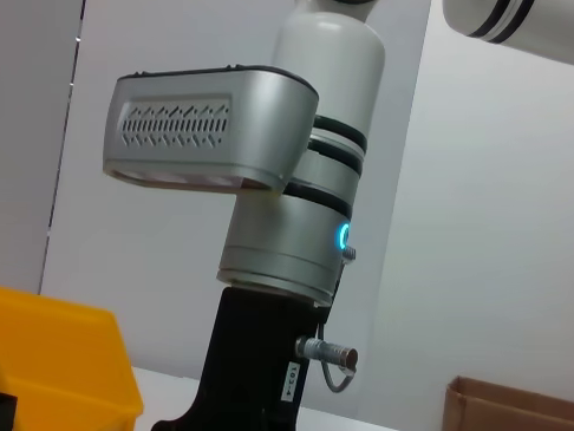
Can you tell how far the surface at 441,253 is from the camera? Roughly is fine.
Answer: I'd say 272 cm.
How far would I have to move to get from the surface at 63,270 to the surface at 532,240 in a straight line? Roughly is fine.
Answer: Roughly 217 cm in a straight line.
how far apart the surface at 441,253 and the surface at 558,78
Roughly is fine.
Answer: I get 74 cm.
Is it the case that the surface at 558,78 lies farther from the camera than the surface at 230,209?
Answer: Yep
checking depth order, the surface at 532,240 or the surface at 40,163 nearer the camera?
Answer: the surface at 40,163
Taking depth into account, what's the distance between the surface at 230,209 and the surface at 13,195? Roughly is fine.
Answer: Looks like 24 cm.
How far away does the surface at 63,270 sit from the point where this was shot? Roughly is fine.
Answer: 87 cm, roughly.
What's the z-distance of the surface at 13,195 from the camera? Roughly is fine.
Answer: About 78 cm from the camera.
